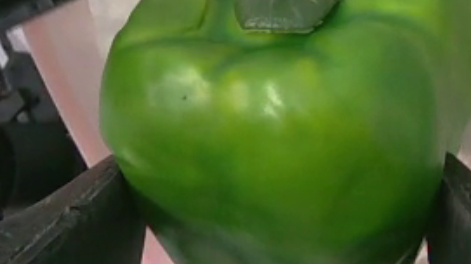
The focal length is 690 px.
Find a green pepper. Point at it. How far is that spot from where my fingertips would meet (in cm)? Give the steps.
Where the fingertips would meet: pixel (284, 166), depth: about 14.9 cm
Green pepper: pixel (289, 103), depth: about 10.8 cm
Forward = object depth - fingertip depth = 10.8 - 14.9 = -4.1 cm
Right of the fingertips: about 0.2 cm
Down from the fingertips: about -1.5 cm
Straight-line distance = sqrt(forward^2 + right^2 + down^2) = sqrt((-4.1)^2 + 0.2^2 + (-1.5)^2) = 4.4 cm
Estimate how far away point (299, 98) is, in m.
0.108
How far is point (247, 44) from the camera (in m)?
0.116
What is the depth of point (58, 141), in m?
0.477
